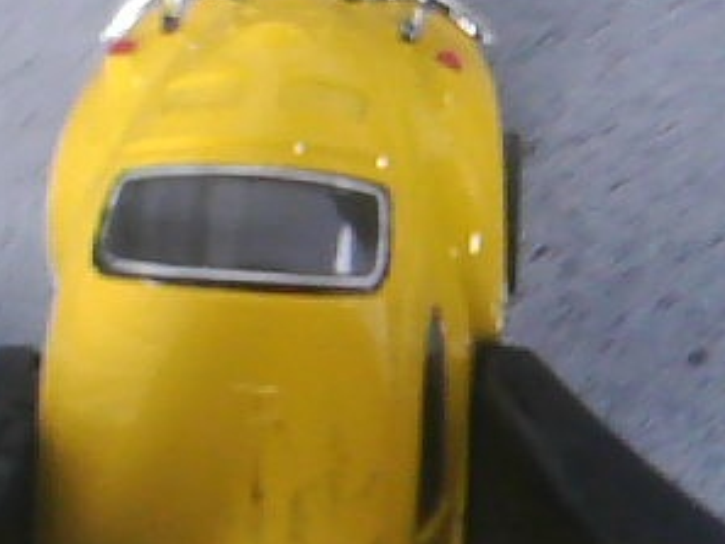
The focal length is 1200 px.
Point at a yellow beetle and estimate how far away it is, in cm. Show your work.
Pixel: (284, 203)
Edges: (45, 368), (470, 385)
Size in the image = √((470 - 45)² + (385 - 368)²) = 425 px
Physical size ≈ 3.6 cm
Distance = focal length · physical size / size in the image = 1200 · 3.6 / 425 = 10.2 cm
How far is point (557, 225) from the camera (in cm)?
29.9
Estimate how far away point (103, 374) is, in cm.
9.7
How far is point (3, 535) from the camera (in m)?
0.086
